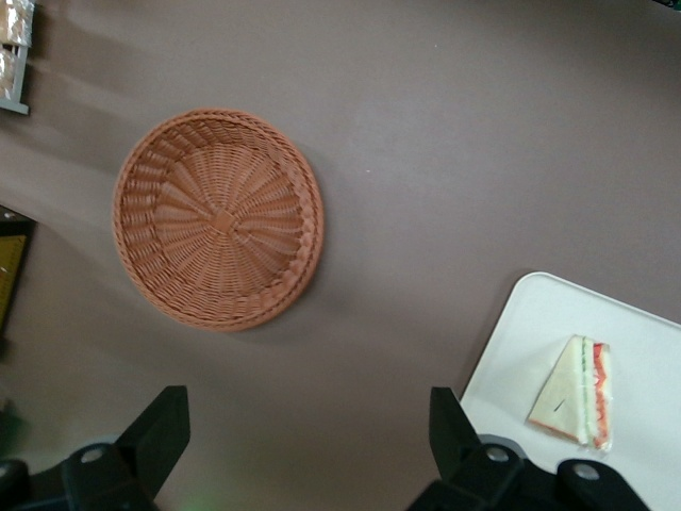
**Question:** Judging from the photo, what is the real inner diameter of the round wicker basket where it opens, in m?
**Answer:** 0.27 m

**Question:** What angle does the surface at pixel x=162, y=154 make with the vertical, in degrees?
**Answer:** 34 deg

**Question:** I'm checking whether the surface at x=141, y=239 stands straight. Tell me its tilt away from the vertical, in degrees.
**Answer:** 36 deg

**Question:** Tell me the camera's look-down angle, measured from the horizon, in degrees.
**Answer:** 81 deg

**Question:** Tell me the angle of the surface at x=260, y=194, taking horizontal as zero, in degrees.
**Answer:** 1 deg

